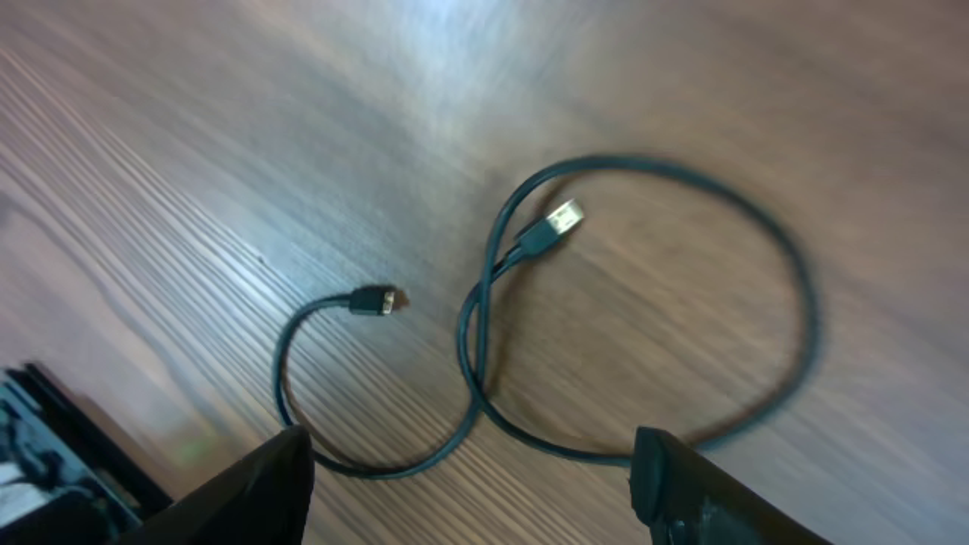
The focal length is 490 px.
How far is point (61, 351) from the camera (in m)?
0.40
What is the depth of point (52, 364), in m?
0.41
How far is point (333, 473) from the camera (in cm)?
32.1
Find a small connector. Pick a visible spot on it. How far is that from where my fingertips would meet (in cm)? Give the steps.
Where the fingertips would meet: at (478, 451), depth ≈ 9.5 cm
Small connector: at (371, 297), depth ≈ 27.9 cm
Ahead = object depth − fingertip depth = 27.9 − 9.5 = 18.4 cm
Right of the fingertips ≈ -6.1 cm
Down from the fingertips ≈ -2.0 cm
Straight-line distance = √(ahead² + right² + down²) = √(18.4² + (-6.1)² + (-2.0)²) = 19.5 cm
